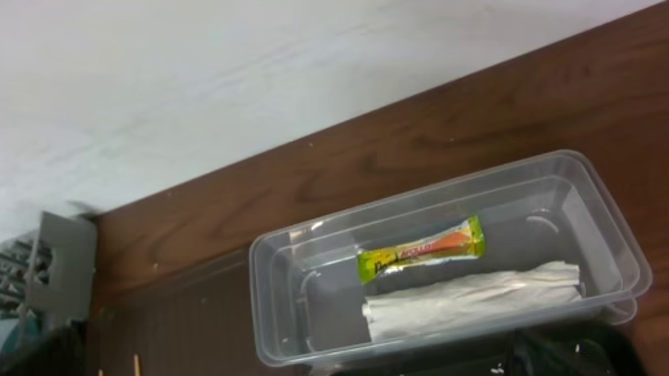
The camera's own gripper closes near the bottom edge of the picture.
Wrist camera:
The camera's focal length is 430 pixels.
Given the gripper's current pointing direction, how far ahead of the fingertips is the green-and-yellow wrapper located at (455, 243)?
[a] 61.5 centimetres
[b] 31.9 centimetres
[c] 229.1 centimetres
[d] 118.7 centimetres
b
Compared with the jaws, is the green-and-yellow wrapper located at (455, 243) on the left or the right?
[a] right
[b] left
a
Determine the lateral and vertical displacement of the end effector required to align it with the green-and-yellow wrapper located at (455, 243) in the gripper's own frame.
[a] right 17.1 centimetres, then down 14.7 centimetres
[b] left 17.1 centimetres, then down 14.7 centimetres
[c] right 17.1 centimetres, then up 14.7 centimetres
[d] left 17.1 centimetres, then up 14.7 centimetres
a
